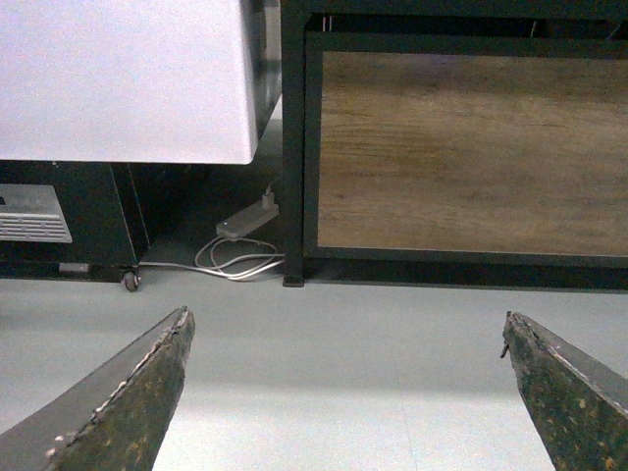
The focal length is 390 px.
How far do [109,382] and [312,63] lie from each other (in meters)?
0.686

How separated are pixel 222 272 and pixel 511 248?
667mm

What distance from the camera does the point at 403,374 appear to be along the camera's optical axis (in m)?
0.752

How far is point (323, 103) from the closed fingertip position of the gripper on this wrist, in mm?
663

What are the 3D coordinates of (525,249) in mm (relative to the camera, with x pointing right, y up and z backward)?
(472, -23, -865)

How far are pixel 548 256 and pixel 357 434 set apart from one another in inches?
22.93

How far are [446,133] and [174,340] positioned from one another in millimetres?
733

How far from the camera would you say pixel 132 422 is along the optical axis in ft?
0.238

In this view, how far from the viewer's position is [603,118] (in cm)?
70.2

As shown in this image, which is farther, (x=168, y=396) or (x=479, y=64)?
(x=479, y=64)

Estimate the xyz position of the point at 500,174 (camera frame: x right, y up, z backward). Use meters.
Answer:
(0.370, 0.128, -0.768)

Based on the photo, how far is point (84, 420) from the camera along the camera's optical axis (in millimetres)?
62

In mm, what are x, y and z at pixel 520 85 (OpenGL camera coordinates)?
(362, 267, -676)

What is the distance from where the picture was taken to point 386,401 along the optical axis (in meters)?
0.709

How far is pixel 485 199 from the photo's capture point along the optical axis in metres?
0.799

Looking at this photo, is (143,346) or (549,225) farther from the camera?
(549,225)

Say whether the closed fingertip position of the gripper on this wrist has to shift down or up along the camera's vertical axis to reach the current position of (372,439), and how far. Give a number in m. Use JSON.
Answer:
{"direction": "down", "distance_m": 0.315}

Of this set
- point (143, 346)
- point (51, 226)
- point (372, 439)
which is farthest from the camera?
point (51, 226)

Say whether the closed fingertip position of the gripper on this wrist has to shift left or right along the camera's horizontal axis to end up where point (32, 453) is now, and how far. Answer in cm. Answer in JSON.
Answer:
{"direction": "left", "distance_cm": 4.9}

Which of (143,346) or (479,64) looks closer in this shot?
(143,346)

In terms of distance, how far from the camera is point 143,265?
0.970 metres

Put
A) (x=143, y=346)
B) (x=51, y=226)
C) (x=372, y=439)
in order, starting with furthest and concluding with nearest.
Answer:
(x=51, y=226)
(x=372, y=439)
(x=143, y=346)

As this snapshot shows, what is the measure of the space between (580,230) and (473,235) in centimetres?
22.6

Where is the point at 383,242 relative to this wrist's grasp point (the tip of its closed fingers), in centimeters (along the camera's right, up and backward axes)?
(14.7, 1.3, -77.2)

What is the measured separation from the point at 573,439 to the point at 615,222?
95.2cm

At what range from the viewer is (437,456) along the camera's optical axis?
0.629 m

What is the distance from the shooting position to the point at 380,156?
75.8 centimetres
